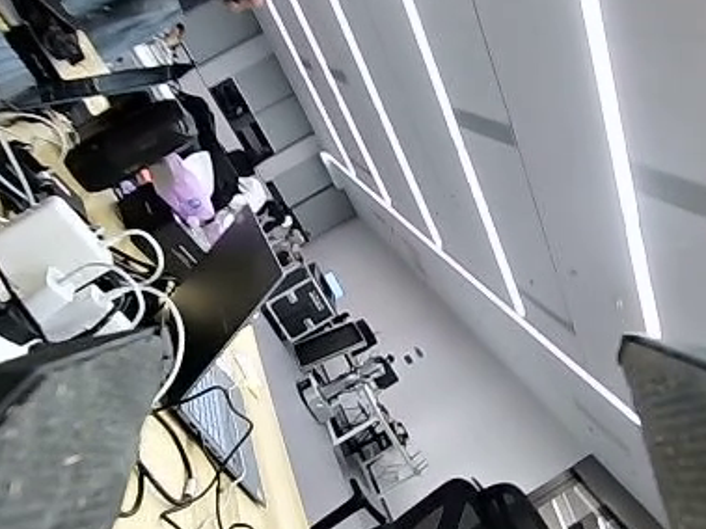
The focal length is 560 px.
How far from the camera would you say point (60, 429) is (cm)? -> 6.9
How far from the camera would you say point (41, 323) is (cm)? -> 48.1
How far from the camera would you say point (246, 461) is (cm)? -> 89.7
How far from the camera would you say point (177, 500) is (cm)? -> 60.7
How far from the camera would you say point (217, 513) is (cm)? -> 68.5
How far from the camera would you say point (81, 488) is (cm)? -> 7.2
